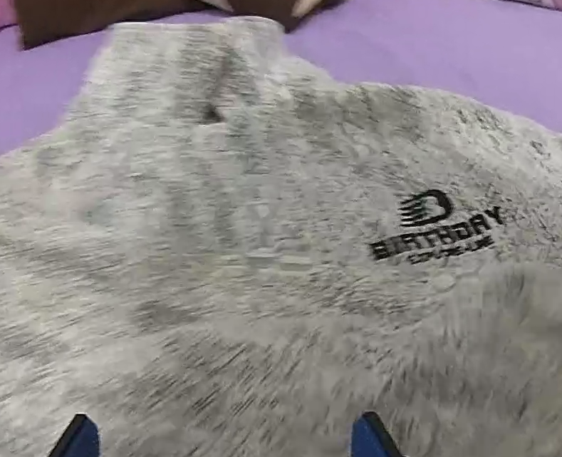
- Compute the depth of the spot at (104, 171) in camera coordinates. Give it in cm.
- 26.1 centimeters
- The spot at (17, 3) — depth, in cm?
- 40.5 centimeters
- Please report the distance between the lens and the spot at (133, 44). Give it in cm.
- 31.1 centimeters
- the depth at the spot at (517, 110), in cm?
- 35.3 centimeters
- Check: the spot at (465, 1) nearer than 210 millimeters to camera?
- nope
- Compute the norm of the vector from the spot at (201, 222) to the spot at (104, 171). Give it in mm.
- 78 millimeters
